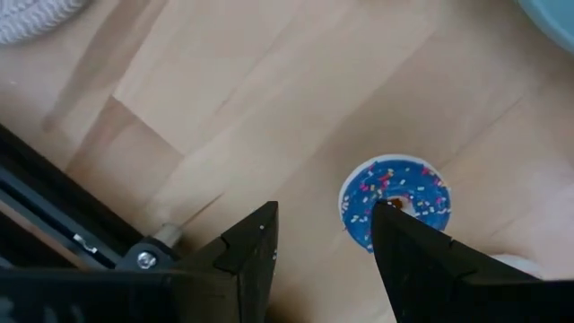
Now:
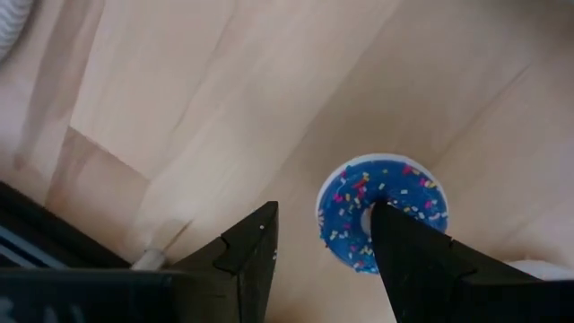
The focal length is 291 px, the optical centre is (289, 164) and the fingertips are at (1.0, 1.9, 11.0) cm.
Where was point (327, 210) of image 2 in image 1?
[352, 197]
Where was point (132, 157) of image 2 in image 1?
[169, 132]
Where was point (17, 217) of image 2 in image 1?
[40, 178]
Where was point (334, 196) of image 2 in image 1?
[360, 185]
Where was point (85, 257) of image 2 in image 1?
[109, 229]
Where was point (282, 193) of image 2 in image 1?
[306, 182]
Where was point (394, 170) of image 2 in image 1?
[414, 170]
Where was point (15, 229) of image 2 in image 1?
[45, 194]
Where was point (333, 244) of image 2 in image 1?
[352, 227]
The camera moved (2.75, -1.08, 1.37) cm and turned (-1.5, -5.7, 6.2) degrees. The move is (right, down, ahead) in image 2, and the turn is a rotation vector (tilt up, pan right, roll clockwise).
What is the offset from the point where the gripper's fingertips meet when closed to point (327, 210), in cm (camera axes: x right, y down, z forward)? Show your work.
Same point in image 1: (352, 197)
Lens distortion: small
Without the rotation = (352, 197) rotated by (1.5, 5.7, -6.2) degrees = (386, 181)
Parallax in x = 386 - 327 = 59 px
Pixels from centre = 386 - 289 = 97 px
Depth = (focal length * move right - pixels from centre * move ahead) / parallax = (291 * 2.75 - 97 * 1.37) / 59 = (800.25 - 132.89) / 59 = 667.36 / 59 = 11.3 cm
Right of the camera = (x - centre x) * depth / focal length = (327 - 289) * 11.3 / 291 = 1.5 cm
Down from the camera = (y - centre y) * depth / focal length = (210 - 164) * 11.3 / 291 = 1.8 cm
From the fingertips = (right, down, depth) - fingertips = (1.5, 1.8, 11.3) - (1.0, 1.9, 11.0) = (0.5, -0.1, 0.3) cm
Between the fingers? yes
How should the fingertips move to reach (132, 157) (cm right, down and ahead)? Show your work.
Same point in image 1: (169, 132)
Lens distortion: small
Without the rotation = (169, 132) rotated by (1.5, 5.7, -6.2) degrees = (198, 137)
Parallax in x = 198 - 132 = 66 px
Pixels from centre = 198 - 289 = -91 px
Depth = (focal length * move right - pixels from centre * move ahead) / parallax = (291 * 2.75 - (-91) * 1.37) / 66 = (800.25 - (-124.67)) / 66 = 924.92 / 66 = 14.0 cm
Right of the camera = (x - centre x) * depth / focal length = (132 - 289) * 14.0 / 291 = -7.6 cm
Down from the camera = (y - centre y) * depth / focal length = (157 - 164) * 14.0 / 291 = -0.3 cm
From the fingertips = (right, down, depth) - fingertips = (-7.6, -0.3, 14.0) - (1.0, 1.9, 11.0) = (-8.6, -2.2, 3.0) cm
Between the fingers? no
